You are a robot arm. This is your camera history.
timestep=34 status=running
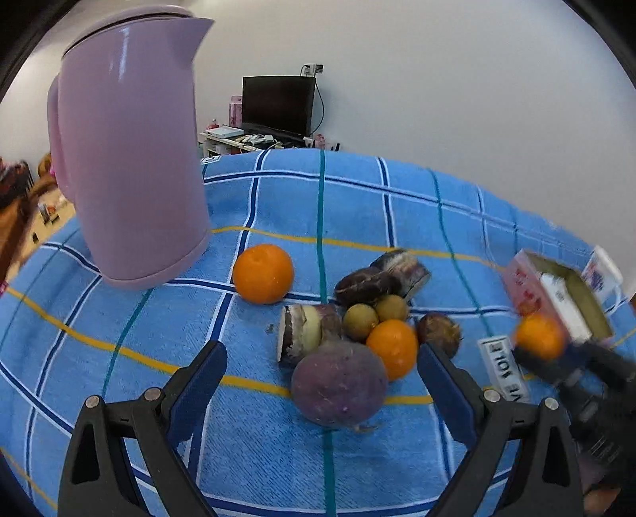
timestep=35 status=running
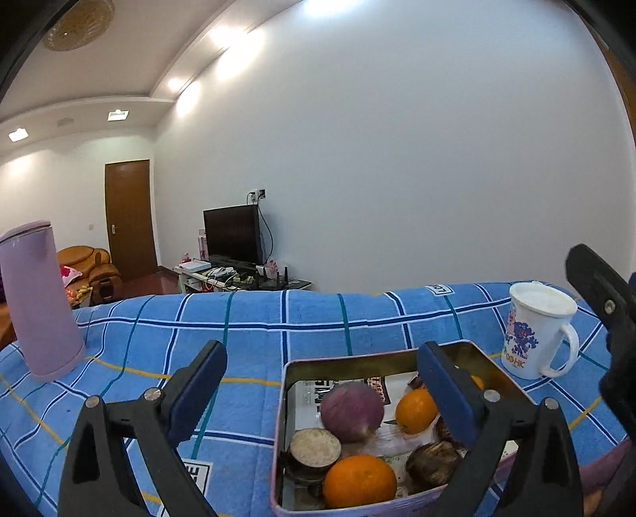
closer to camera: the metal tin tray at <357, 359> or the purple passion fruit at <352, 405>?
The purple passion fruit.
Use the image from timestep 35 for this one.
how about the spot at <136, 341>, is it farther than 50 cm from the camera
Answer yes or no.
No.
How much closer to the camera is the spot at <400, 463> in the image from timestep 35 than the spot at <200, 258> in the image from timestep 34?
7.3 cm.
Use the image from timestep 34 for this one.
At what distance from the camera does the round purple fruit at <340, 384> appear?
About 10.1 cm.
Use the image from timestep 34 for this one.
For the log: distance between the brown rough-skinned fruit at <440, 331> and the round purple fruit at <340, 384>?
About 9.9 cm.
